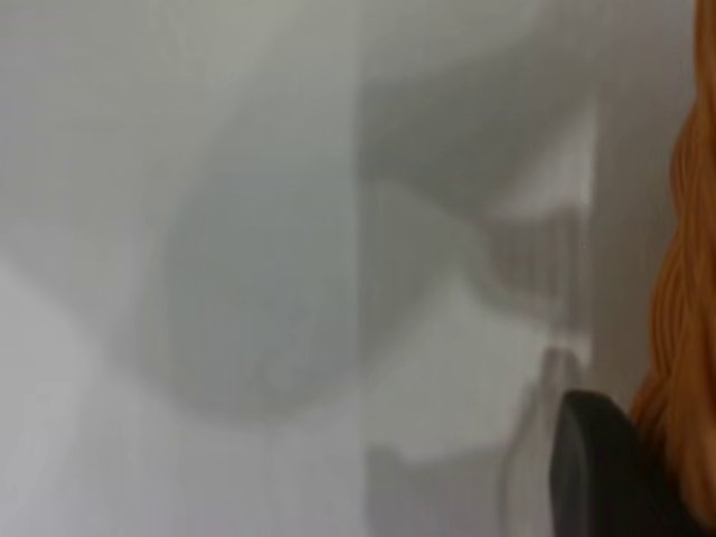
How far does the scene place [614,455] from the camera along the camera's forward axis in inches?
3.94

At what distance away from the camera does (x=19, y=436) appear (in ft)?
0.752

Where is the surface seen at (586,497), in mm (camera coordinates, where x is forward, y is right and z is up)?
(92, 29, -29)

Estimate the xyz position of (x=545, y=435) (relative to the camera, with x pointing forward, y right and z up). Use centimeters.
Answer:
(18.8, 4.9, -4.3)

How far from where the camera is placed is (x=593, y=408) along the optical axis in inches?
4.57

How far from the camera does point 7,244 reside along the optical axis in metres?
0.230

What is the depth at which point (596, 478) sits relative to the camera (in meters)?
0.094

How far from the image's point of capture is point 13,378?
23.0cm

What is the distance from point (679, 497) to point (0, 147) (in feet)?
0.739

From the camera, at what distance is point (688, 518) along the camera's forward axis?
3.45 inches

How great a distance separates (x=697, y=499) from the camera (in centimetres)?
9.7

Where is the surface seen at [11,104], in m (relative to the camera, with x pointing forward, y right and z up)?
(0.230, -0.117, 0.057)

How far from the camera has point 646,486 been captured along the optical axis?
9.3cm

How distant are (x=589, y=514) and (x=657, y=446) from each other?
0.028m
